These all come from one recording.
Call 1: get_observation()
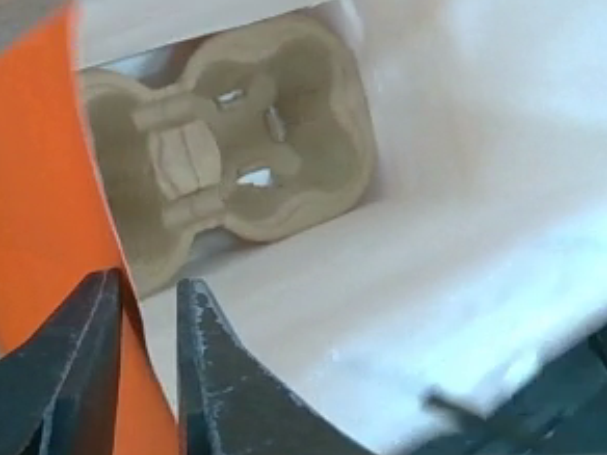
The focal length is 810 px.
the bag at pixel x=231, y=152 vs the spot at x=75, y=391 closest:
The spot at x=75, y=391.
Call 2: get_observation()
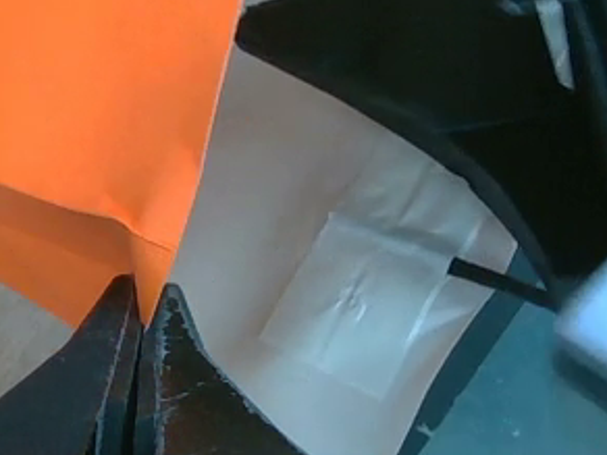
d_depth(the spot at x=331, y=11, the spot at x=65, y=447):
14.3 centimeters.
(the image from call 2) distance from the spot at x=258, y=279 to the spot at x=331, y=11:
22.6 centimeters.
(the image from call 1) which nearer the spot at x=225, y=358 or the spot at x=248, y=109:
The spot at x=225, y=358.
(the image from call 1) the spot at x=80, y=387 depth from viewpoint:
9.2 centimeters.
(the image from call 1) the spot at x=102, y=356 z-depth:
11.2 centimeters.
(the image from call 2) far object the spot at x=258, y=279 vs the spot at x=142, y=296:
The spot at x=258, y=279.
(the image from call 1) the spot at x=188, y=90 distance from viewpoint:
37.6 centimeters.
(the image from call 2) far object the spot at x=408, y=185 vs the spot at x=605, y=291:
The spot at x=408, y=185.
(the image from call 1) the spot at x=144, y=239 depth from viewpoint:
37.7 centimeters.
